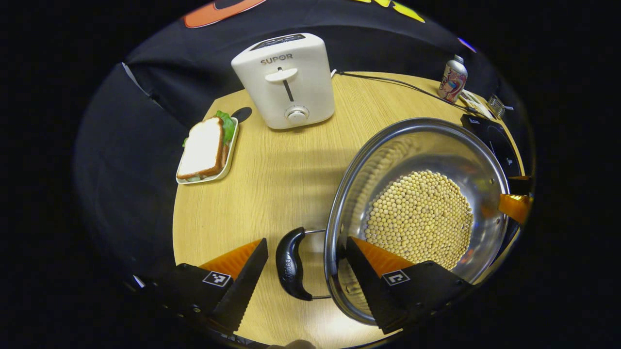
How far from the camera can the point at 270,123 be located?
239 millimetres

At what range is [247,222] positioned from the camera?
199mm

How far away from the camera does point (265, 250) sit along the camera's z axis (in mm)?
137

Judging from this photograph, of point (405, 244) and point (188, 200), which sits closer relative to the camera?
point (405, 244)

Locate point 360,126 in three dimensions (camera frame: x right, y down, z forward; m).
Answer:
(0.086, -0.097, 0.241)

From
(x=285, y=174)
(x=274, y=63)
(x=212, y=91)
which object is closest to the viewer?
(x=274, y=63)

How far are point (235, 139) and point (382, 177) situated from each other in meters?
0.255

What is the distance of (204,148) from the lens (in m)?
0.219

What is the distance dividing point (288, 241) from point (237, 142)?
0.234m

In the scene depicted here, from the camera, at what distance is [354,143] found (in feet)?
0.748

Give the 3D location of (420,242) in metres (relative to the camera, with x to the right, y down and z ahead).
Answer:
(0.138, 0.092, 0.141)

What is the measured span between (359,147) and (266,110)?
157 millimetres

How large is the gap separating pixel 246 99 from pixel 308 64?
25.8 centimetres

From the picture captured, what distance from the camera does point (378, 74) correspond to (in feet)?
1.038

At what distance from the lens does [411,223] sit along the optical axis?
153mm

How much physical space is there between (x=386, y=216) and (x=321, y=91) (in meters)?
0.208

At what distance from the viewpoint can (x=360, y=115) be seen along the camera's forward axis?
0.252 m

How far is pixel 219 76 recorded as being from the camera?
29.2 cm

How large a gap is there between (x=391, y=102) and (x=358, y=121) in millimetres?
112

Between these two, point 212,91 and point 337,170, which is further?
point 212,91

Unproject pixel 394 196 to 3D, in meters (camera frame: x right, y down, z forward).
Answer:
(0.104, 0.028, 0.171)

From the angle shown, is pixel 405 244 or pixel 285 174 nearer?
pixel 405 244

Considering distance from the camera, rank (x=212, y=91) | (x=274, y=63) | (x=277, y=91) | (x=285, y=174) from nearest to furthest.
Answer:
(x=274, y=63) < (x=277, y=91) < (x=285, y=174) < (x=212, y=91)
